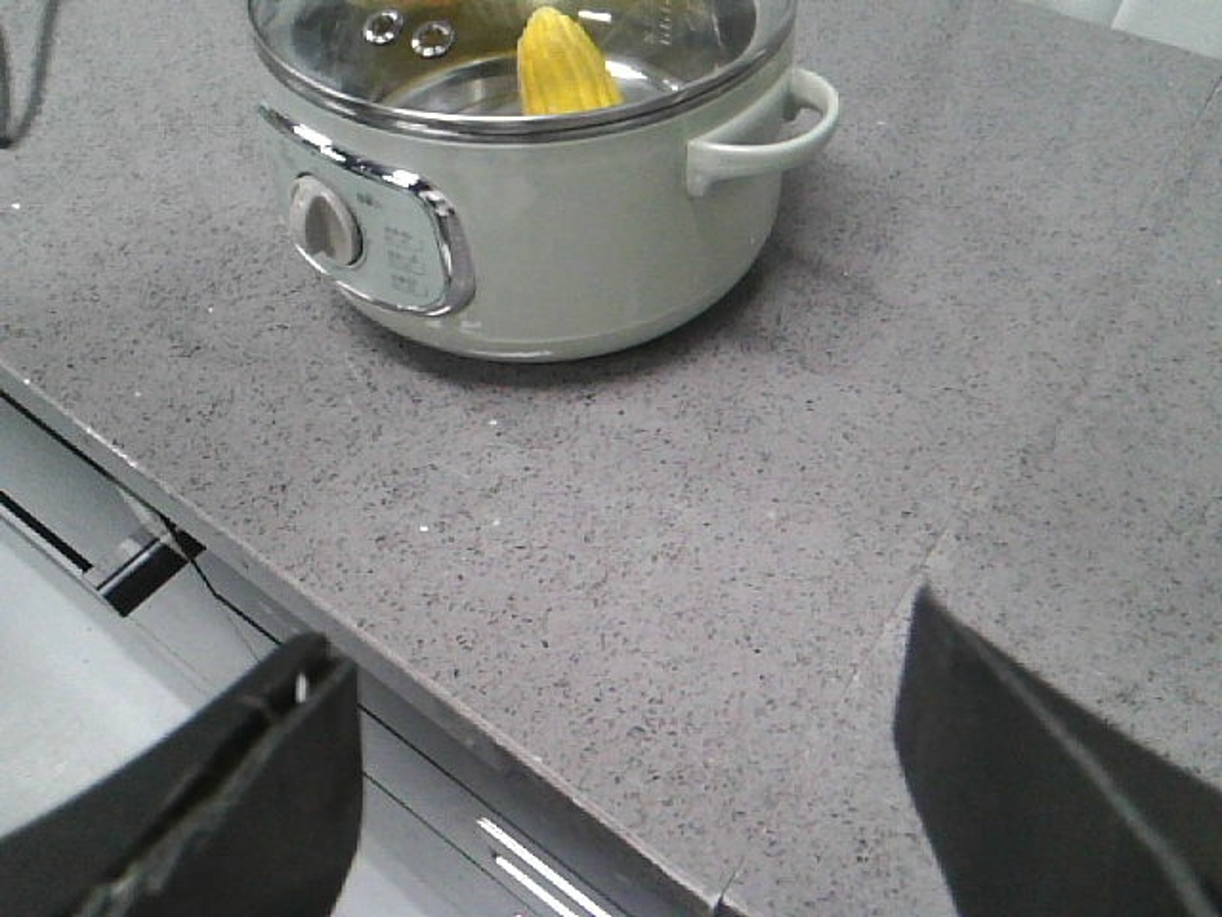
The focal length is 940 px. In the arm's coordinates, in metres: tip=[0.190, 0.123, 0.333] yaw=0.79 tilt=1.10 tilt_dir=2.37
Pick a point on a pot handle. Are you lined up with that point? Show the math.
Pot handle: at (715, 157)
Spot straight below the gripper: below the picture
Offset right in the picture ≈ 0.037 m
Offset up in the picture ≈ 0.265 m
Picture right, in the arm's axes = (cos(yaw), sin(yaw)) = (cos(0.79), sin(0.79)) = (0.704, 0.710)
Picture up, in the arm's axes = (-sin(yaw), cos(yaw)) = (-0.710, 0.704)
Move = offset right × picture right + offset up × picture up = 0.037 × (0.704, 0.710) + 0.265 × (-0.710, 0.704) = (-0.162, 0.213) m
New position = tip + move = (0.190, 0.123) + (-0.162, 0.213) = (0.028, 0.336) m
Distance to move = √((-0.162)² + 0.213²) = 0.268 m
Lined up (within 0.02 m)? 0.268 ≥ 0.02, so no
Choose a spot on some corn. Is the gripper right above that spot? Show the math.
Corn: at (562, 65)
Spot straight below the gripper: below the picture
Offset right in the picture ≈ -0.025 m
Offset up in the picture ≈ 0.379 m
Picture right, in the arm's axes = (cos(yaw), sin(yaw)) = (cos(0.79), sin(0.79)) = (0.704, 0.710)
Picture up, in the arm's axes = (-sin(yaw), cos(yaw)) = (-0.710, 0.704)
Move = offset right × picture right + offset up × picture up = -0.025 × (0.704, 0.710) + 0.379 × (-0.710, 0.704) = (-0.287, 0.249) m
New position = tip + move = (0.190, 0.123) + (-0.287, 0.249) = (-0.097, 0.372) m
Distance to move = √((-0.287)² + 0.249²) = 0.380 m
Lined up (within 0.02 m)? 0.380 ≥ 0.02, so no
